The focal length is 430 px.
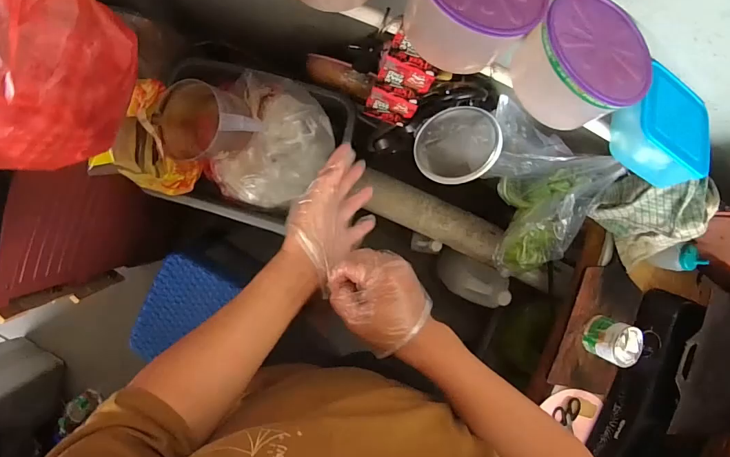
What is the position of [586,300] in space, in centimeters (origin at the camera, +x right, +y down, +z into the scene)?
(41.3, 12.3, 70.5)

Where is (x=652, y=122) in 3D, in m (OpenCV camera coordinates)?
(0.357, -0.138, 0.426)

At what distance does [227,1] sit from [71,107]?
2.475ft

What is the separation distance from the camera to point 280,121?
758mm

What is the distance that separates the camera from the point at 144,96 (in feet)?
2.080

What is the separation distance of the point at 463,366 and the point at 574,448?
147 mm

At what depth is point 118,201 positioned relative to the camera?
82.5 centimetres

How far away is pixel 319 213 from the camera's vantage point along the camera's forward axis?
16.87 inches

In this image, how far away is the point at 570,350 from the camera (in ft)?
2.336

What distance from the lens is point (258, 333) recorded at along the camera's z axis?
40.1cm

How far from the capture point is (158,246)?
3.526 feet

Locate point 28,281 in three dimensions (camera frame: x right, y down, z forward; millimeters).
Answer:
(-570, 77, 552)

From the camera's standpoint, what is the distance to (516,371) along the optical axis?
1.262m

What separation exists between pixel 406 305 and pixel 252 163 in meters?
0.470

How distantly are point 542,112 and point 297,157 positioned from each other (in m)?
0.428

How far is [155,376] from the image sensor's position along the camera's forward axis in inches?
14.25
